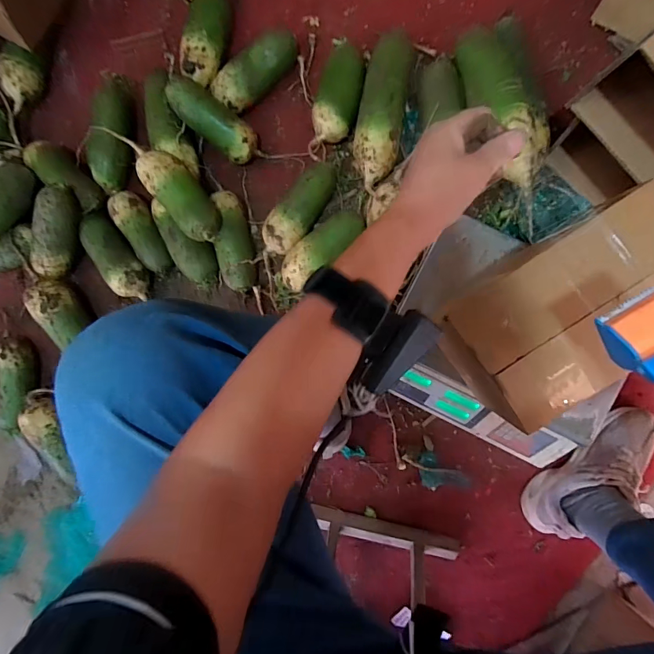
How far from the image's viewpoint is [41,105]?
0.707 m

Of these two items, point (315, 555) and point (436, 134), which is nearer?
point (436, 134)

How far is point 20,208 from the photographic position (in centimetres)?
64.0

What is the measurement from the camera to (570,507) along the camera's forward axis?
0.569 metres

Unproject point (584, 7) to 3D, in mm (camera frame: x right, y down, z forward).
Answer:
(432, -536, 656)

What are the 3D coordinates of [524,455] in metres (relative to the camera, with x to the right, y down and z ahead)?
(0.323, 0.210, 0.642)

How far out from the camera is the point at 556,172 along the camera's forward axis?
2.157 ft

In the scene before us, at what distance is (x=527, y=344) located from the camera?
39.0 centimetres

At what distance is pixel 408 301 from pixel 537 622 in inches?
23.04

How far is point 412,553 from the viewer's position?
642 millimetres

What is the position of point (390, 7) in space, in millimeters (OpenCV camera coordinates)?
(111, -557, 683)

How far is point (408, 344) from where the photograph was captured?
28.6cm

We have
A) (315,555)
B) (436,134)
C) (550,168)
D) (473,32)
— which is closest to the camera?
(436,134)

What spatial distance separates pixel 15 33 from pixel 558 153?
91.9 centimetres

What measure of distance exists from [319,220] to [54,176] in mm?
441

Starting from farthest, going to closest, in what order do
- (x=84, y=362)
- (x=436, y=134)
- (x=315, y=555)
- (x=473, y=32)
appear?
(x=473, y=32) > (x=315, y=555) > (x=436, y=134) > (x=84, y=362)

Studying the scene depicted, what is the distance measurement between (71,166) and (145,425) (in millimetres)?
631

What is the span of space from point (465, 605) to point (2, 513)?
2.846 ft

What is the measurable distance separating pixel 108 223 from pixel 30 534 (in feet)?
1.985

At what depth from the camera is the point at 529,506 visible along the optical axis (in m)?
0.626

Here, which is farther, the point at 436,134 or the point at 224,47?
the point at 224,47

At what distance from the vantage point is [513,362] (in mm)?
388
